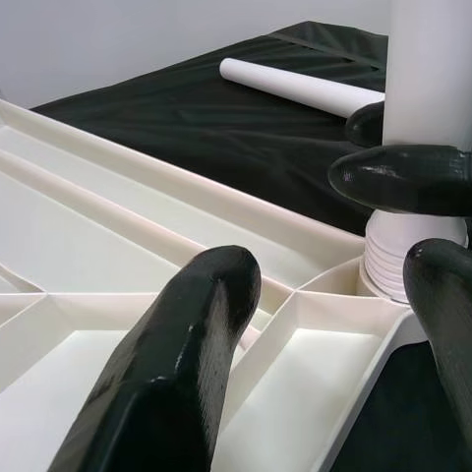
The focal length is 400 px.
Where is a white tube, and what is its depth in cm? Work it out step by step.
Pixel: (332, 97)
Opposite edges: (297, 101), (303, 75)
Size in pixels = √((303 − 297)² + (101 − 75)²) = 27 px
True size ≈ 2.8 cm
Depth = focal length × true size ÷ size in pixels = 400 × 2.8 ÷ 27 = 41.5 cm
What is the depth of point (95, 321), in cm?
20.6
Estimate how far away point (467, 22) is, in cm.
12.8
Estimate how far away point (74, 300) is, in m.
0.204
